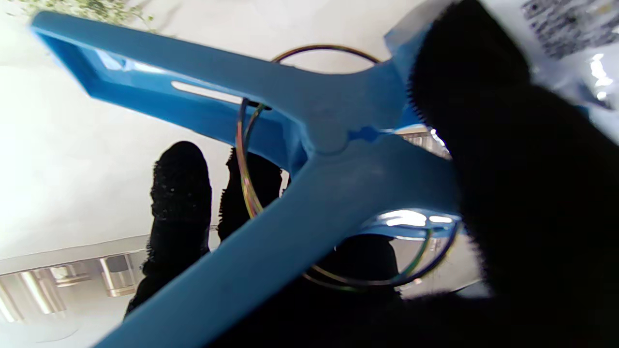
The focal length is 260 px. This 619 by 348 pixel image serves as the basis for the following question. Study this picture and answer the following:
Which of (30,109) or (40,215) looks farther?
(40,215)

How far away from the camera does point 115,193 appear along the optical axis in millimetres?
538

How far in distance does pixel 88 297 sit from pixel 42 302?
0.084 metres

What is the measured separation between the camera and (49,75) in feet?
1.429

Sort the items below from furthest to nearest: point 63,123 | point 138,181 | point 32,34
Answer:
point 138,181
point 63,123
point 32,34

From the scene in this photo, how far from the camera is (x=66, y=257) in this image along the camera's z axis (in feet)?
1.809

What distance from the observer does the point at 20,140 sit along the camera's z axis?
455 mm

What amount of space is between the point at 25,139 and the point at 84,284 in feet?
1.095

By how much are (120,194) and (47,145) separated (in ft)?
0.475

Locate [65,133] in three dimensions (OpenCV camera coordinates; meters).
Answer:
(-0.427, -0.072, 0.473)

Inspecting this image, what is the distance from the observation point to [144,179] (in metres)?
0.545

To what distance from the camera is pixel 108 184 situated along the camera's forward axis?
52.7 cm

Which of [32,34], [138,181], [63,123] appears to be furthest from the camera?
[138,181]

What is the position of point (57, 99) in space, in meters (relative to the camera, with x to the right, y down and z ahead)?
(-0.422, -0.127, 0.452)

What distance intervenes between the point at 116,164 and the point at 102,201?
0.287 ft

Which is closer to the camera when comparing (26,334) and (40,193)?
(40,193)

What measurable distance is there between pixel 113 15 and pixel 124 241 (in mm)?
447

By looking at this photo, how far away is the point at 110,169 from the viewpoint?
1.702ft

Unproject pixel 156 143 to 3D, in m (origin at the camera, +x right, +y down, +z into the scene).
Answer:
(-0.287, -0.059, 0.528)

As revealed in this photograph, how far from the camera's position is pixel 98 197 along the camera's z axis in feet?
1.743

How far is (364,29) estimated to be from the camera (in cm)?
57.0

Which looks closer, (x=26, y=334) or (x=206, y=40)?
(x=206, y=40)

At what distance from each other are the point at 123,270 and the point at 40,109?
1.213ft
